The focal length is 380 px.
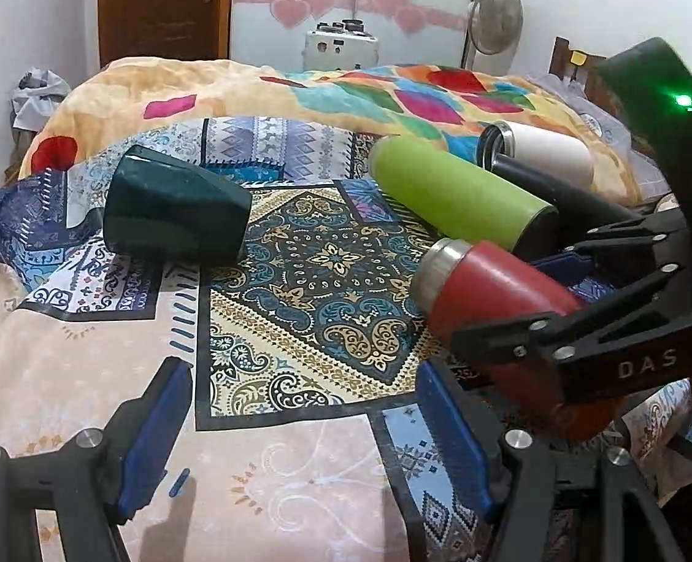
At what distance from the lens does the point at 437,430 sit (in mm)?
99

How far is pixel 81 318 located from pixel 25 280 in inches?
11.03

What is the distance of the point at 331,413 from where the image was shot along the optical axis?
0.547 feet

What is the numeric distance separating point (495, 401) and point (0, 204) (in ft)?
2.15

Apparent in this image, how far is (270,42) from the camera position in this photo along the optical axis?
177.0 centimetres

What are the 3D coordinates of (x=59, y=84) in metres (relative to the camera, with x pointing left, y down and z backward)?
(1.245, -0.866, -1.136)

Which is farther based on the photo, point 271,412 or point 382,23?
point 382,23

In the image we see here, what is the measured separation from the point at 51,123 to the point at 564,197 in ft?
2.52

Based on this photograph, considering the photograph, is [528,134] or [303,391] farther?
[528,134]

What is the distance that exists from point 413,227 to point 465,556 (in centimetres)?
25.1

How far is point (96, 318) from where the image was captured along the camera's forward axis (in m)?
0.19

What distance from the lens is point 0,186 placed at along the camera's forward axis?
3.401 feet

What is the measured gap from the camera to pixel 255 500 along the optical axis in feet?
0.42

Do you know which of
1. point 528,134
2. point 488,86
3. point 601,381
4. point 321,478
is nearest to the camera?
point 601,381

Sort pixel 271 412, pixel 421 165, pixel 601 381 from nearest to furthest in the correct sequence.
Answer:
pixel 601 381 → pixel 271 412 → pixel 421 165

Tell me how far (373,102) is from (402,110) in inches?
2.82

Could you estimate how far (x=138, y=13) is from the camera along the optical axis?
180.4 cm

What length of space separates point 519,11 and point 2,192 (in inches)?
87.97

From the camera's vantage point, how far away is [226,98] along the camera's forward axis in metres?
0.53

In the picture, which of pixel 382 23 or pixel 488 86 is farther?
pixel 382 23

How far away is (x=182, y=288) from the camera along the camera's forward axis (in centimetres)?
21.9

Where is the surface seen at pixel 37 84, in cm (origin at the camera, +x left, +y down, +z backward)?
(131.8, -85.3, -105.3)

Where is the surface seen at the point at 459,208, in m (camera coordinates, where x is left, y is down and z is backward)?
(-0.084, -0.052, -0.265)
